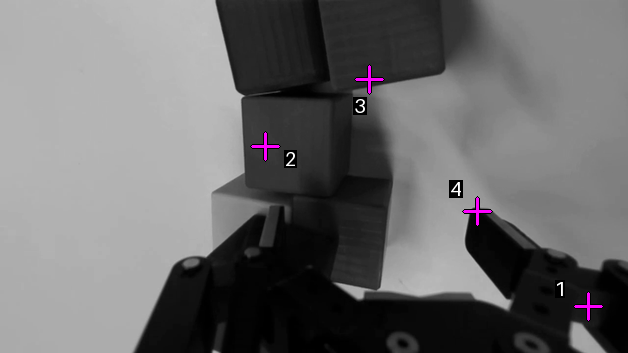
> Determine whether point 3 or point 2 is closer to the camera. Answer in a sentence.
It looks like point 3 is nearer.
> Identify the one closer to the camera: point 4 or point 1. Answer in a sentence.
Point 1 is closest.
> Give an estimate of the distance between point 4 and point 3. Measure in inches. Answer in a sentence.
My estimate is 3.0 in.
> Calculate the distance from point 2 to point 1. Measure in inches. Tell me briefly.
About 5.6 in.
